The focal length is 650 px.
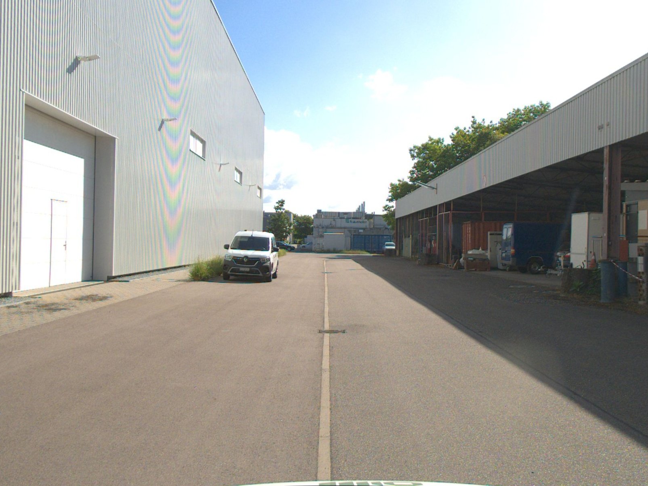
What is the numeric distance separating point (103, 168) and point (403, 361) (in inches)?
603

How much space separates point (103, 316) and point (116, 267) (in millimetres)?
9374

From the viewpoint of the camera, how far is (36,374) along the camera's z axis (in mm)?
7207

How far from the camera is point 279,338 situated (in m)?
10.7

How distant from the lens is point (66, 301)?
570 inches

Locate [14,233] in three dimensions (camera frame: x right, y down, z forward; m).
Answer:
(-6.72, -0.21, 14.34)

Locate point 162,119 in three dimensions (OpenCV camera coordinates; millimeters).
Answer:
(-6604, -4795, 26778)

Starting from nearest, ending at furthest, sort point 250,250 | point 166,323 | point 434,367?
point 434,367 → point 166,323 → point 250,250

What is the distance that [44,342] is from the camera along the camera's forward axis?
30.0 feet

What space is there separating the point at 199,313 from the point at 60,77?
7.32 m

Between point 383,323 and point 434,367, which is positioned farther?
point 383,323

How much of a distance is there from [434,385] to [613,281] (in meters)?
10.3

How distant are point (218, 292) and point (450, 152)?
6165cm

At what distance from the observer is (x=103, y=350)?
884cm

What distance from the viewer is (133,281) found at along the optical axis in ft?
70.0

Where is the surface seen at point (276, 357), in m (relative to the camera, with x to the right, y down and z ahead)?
(-0.65, 1.48, 8.91)

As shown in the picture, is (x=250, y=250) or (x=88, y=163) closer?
(x=88, y=163)

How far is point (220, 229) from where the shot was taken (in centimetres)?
4215

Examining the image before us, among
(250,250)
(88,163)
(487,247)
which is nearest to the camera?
(88,163)

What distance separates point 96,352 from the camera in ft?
28.4

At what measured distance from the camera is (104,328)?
1088 centimetres

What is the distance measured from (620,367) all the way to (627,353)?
985 mm

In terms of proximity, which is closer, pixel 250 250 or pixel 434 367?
pixel 434 367
